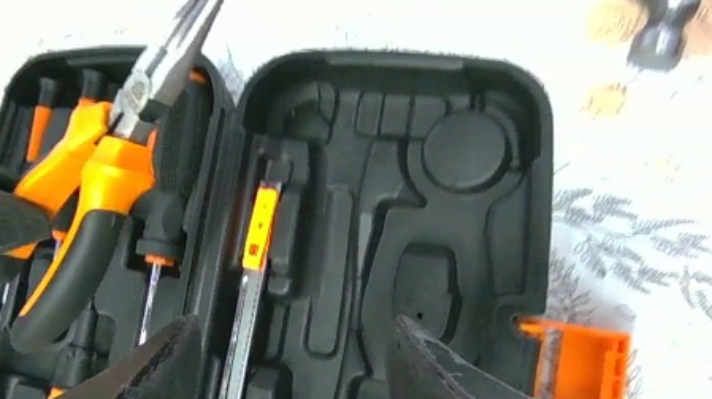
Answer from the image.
Query: Suppose the pliers at (x=100, y=159) gets bumped leftward in the photo. Does that move it toward the centre?
Result: No.
Query: Which direction, right or left, in the camera's frame, would you tell someone to slide the gripper so it sits level with the pliers at (x=100, y=159) side to side?
Result: Left.
